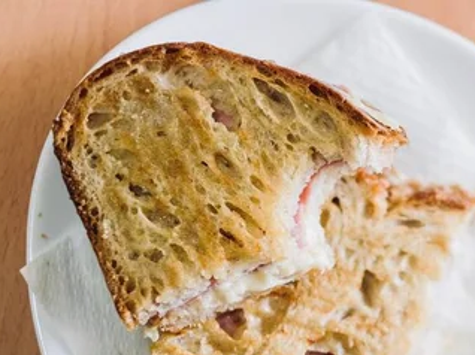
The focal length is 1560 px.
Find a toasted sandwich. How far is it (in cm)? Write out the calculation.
Pixel: (206, 175)
Edges: (78, 211), (398, 127)
Size in the image = sqrt((398 - 78)^2 + (211 - 127)^2) = 331 px
Physical size ≈ 11.3 cm
Distance = focal length * physical size / size in the image = 1560 * 11.3 / 331 = 53.3 cm
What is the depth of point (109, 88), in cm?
53.6
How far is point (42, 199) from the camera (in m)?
0.550
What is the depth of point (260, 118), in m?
0.535
